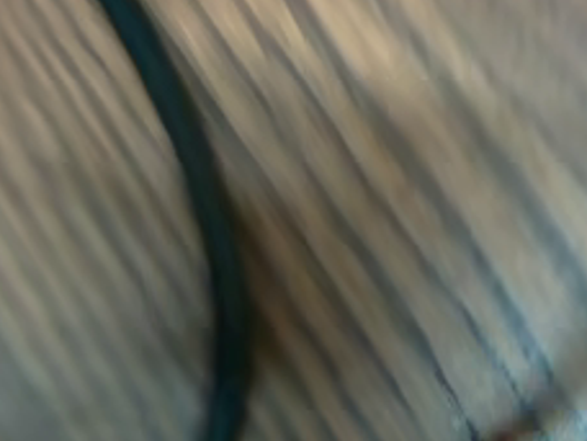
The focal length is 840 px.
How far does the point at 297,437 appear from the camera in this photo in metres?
0.108

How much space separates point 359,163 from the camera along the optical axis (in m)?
0.113

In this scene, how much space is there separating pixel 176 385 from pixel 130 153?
0.105 feet

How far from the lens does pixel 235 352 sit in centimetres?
11.0

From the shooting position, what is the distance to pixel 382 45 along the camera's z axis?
115mm

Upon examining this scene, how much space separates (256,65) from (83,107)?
2.4 centimetres

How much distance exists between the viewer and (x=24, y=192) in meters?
0.115

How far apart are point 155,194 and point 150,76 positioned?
16 millimetres

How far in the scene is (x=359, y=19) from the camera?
11.6 centimetres

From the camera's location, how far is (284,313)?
110 millimetres

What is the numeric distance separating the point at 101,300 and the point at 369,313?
36 mm

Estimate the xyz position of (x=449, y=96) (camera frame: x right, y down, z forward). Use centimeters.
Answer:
(2.1, -1.6, 11.3)

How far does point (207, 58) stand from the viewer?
0.116 meters

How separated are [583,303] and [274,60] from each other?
0.052m

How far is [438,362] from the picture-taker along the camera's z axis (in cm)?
10.8

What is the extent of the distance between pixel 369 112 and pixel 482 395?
40mm

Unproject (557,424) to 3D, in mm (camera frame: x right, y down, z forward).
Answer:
(34, 26, 106)

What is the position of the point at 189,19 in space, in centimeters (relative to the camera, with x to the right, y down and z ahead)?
(-1.4, -2.7, 11.7)
